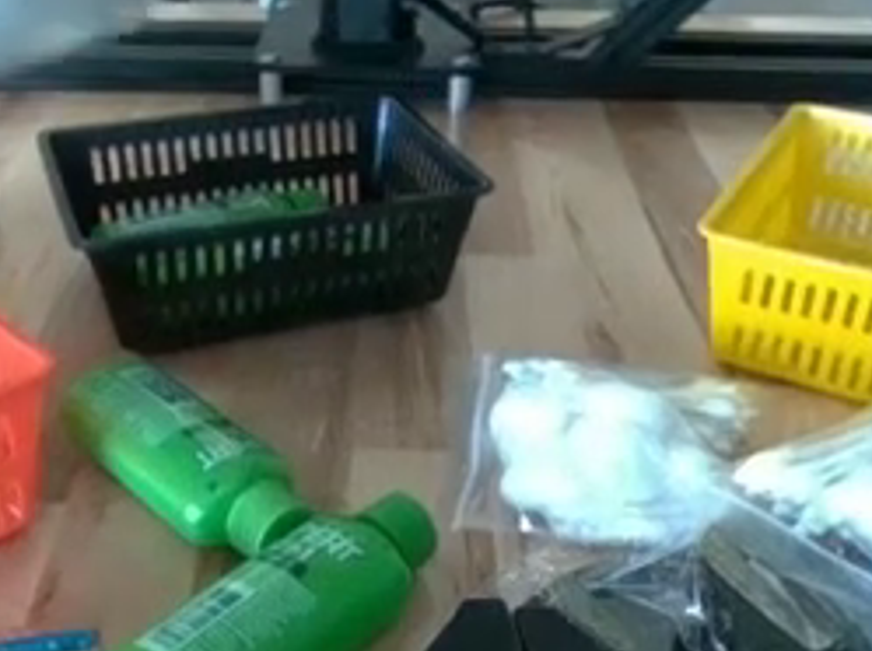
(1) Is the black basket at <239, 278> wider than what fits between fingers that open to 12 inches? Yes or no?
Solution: no
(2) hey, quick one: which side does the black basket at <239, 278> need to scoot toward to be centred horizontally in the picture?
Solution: right
